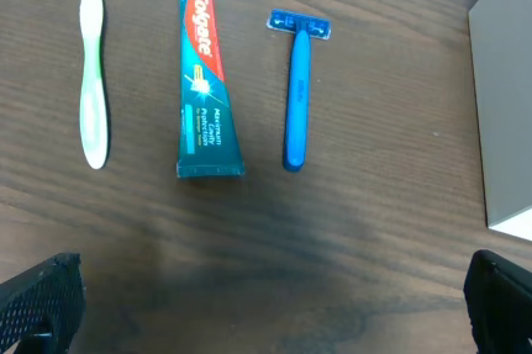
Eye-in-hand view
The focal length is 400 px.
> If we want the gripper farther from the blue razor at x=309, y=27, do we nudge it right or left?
left
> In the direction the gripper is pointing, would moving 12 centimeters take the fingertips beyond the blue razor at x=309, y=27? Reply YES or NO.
NO
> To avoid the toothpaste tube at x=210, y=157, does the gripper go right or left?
right
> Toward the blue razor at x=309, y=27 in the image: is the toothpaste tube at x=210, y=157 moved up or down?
up
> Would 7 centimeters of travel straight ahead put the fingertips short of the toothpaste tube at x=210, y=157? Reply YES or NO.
YES
